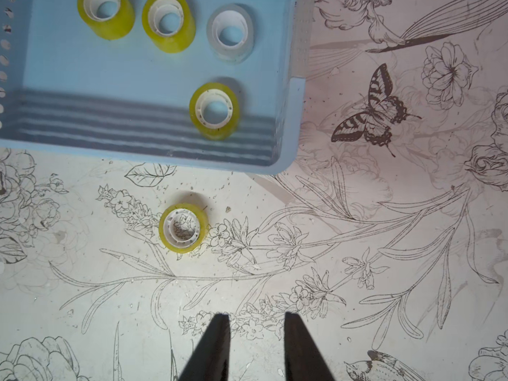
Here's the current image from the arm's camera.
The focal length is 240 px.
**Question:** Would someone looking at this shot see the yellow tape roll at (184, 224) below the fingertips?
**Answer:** No.

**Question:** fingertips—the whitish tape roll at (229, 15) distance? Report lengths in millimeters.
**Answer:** 260 mm from the fingertips.

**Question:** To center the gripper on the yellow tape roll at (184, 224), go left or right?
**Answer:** Left, that's it.

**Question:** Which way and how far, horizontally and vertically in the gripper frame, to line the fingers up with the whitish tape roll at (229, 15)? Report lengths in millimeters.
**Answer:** The gripper should go 29 mm left and 126 mm up.

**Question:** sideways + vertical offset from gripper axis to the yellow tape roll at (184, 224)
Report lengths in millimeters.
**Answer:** The sideways and vertical offset from the gripper's axis to the yellow tape roll at (184, 224) is 78 mm left and 54 mm down.

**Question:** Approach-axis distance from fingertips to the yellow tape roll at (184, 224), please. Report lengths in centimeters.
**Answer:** 14.9 cm.

